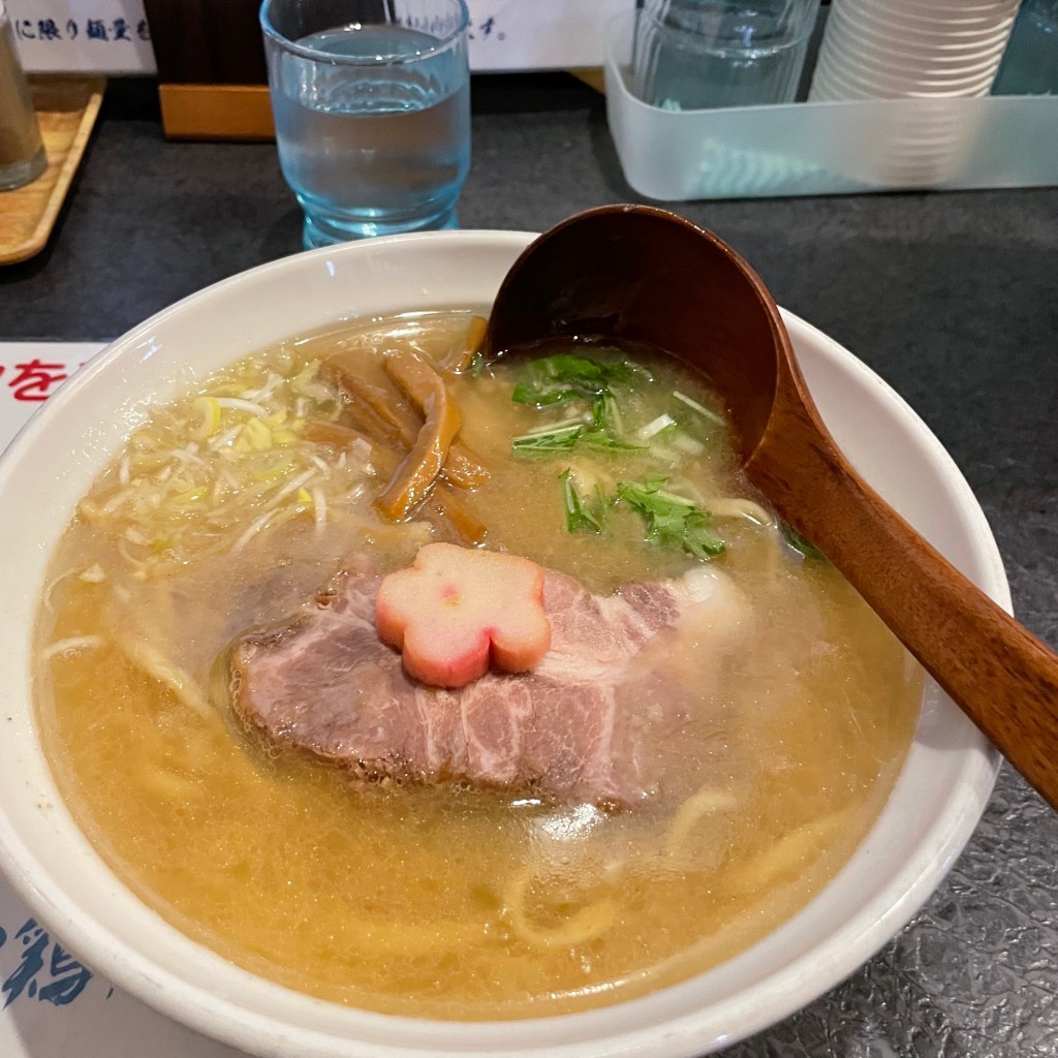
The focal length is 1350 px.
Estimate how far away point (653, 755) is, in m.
0.276
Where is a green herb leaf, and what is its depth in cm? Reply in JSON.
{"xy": [567, 379], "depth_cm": 35.0}
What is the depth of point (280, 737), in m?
0.275
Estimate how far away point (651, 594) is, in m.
0.297
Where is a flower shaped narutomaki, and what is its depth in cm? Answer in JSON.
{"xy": [464, 614], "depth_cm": 27.9}
